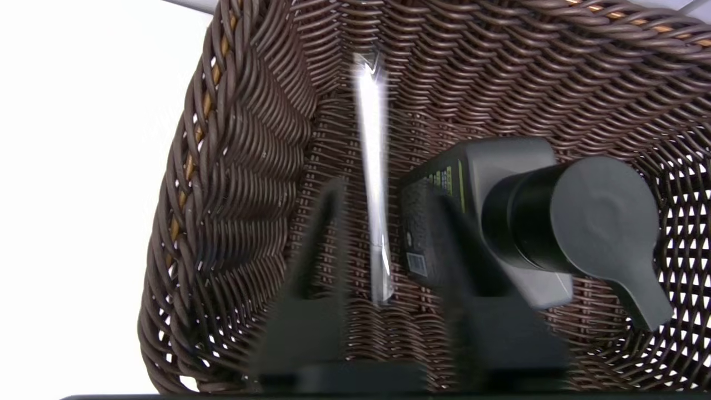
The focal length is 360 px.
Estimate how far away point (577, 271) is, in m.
0.09
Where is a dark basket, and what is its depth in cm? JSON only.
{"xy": [183, 183], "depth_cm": 12.8}
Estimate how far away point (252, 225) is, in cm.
18.0
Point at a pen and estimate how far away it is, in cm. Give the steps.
Location: (372, 138)
Edge pixels: (367, 53), (389, 298)
Size in pixels = sqrt((389 - 367)**2 + (298 - 53)**2) = 246 px
Real size ~ 14.7 cm
Depth = focal length * real size / size in pixels = 360 * 14.7 / 246 = 21.5 cm
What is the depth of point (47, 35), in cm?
23.5
